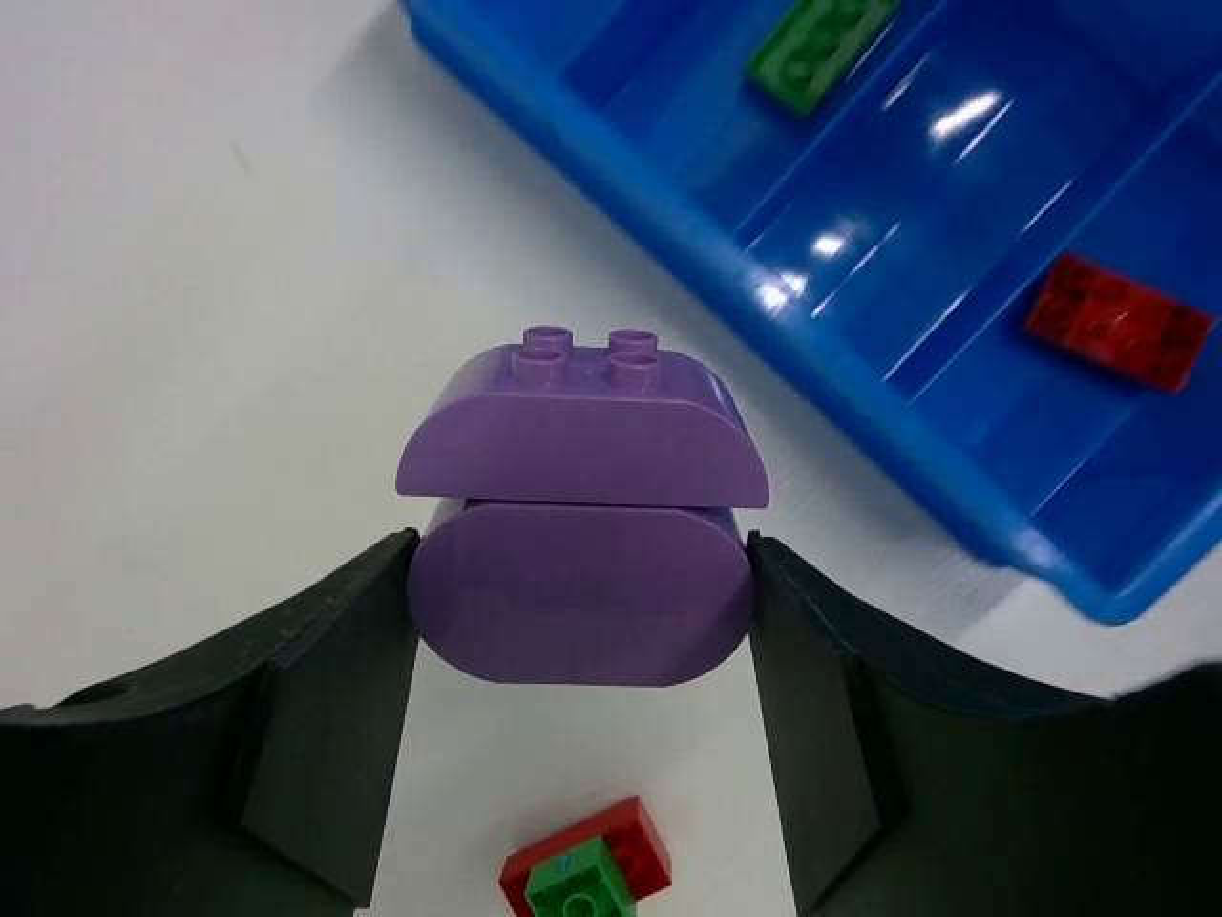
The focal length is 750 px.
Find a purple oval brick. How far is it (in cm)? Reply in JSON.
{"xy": [527, 593], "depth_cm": 13.3}
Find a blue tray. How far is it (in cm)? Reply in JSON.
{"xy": [875, 239], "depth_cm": 30.4}
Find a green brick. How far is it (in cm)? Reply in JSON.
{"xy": [821, 39], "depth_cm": 29.7}
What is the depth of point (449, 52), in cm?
29.2
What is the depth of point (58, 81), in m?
0.324
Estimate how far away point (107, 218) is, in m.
0.324
